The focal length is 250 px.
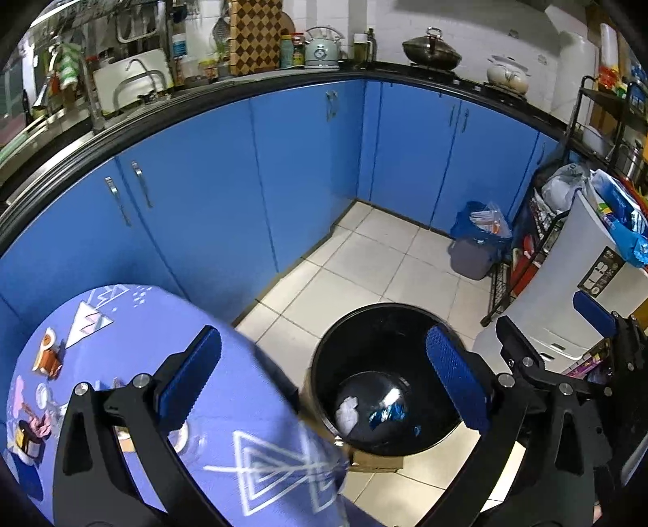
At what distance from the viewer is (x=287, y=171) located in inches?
31.25

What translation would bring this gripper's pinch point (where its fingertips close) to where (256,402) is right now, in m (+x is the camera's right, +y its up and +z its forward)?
(-0.062, -0.096, 0.070)

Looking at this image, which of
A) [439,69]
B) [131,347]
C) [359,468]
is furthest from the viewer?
[439,69]

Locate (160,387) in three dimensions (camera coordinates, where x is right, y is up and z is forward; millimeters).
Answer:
(-54, -42, 62)

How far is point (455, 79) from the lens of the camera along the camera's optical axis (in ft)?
2.786

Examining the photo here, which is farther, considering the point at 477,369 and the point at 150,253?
the point at 150,253

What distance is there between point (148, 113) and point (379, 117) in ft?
3.343

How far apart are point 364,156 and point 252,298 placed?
0.912 metres

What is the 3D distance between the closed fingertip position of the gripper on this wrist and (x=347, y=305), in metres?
0.872

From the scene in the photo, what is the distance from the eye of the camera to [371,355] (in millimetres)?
471

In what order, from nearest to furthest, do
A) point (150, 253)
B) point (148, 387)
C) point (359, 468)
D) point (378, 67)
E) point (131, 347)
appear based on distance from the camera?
point (148, 387), point (131, 347), point (359, 468), point (150, 253), point (378, 67)

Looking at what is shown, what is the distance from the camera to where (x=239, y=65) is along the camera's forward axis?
768mm

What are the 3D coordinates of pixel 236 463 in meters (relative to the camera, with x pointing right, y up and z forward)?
(-0.076, -0.177, 0.156)

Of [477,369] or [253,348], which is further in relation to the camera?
[253,348]

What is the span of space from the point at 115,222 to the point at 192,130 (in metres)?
0.259

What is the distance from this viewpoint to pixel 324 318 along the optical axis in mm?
945

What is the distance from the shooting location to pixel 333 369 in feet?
1.387

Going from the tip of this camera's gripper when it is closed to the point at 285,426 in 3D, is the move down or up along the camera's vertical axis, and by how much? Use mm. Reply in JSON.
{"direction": "down", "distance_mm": 112}

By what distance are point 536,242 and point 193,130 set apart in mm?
1022

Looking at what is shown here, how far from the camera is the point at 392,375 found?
0.490m

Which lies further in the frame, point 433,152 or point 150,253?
point 433,152

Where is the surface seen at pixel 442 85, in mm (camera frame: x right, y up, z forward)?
(504, 742, 776)

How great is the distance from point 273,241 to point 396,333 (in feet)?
2.056

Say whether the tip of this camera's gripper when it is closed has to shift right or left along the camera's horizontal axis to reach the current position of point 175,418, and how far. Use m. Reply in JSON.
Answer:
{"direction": "left", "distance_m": 0.051}

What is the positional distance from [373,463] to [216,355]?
1.576 ft

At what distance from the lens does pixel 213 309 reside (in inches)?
29.83

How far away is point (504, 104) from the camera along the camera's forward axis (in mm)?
701
